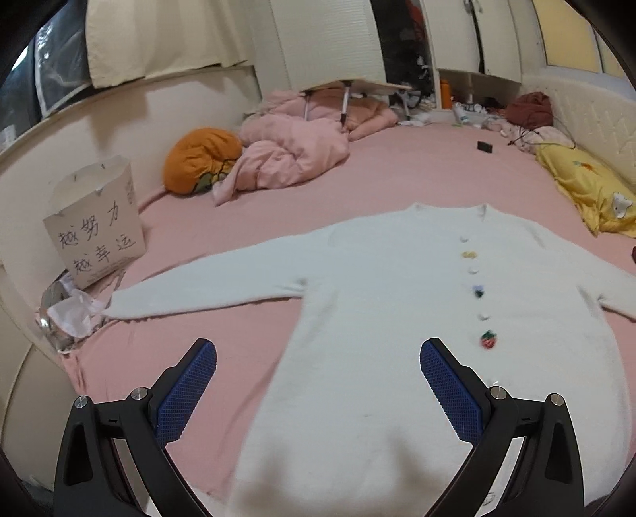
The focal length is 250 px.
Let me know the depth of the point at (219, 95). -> 114.7 cm
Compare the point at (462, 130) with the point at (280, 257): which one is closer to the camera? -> The point at (280, 257)
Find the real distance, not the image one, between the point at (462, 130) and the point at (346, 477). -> 153.0 cm
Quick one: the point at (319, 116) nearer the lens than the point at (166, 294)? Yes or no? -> No
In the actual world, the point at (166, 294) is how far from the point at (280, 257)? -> 23.0 cm
